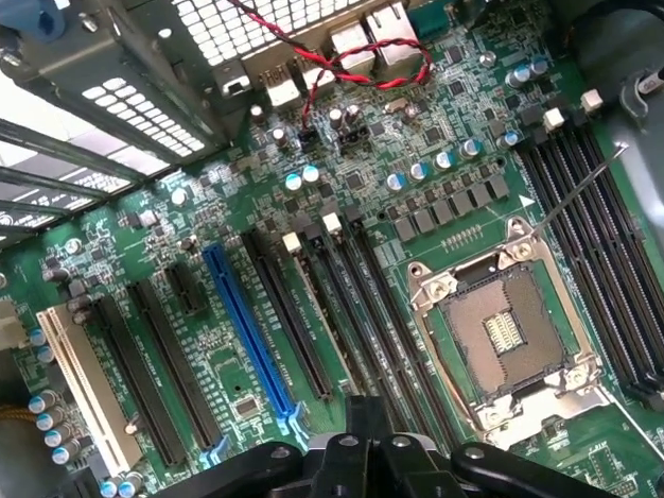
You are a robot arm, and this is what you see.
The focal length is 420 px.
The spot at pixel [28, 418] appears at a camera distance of 204 millimetres.
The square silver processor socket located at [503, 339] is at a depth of 212 millimetres.
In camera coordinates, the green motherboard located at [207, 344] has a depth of 211 millimetres.
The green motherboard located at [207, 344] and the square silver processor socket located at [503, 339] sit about 151 millimetres from each other.
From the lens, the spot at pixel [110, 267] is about 210 millimetres away.
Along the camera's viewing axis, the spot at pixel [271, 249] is 211 millimetres out.
